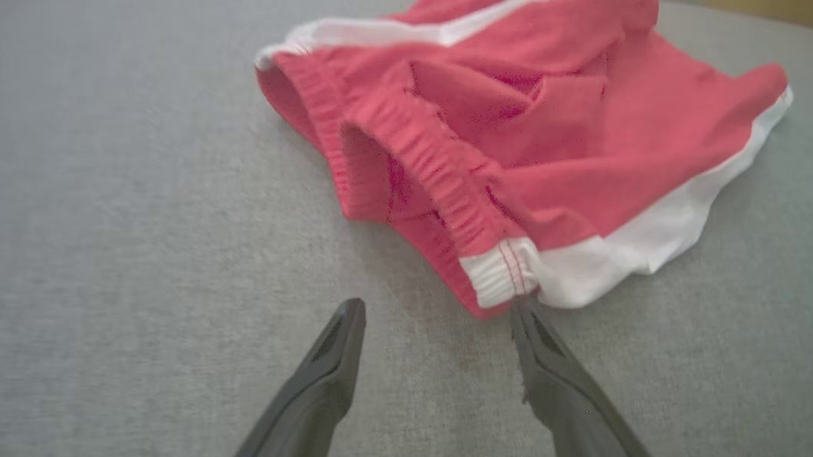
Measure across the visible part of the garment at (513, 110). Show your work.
Real size: about 18.5 cm
Edges: (382, 19), (697, 239)
Size in the image = sqrt((697 - 382)^2 + (239 - 19)^2) = 384 px
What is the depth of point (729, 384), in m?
0.153
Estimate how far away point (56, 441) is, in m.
0.114
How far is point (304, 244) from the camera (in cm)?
15.5
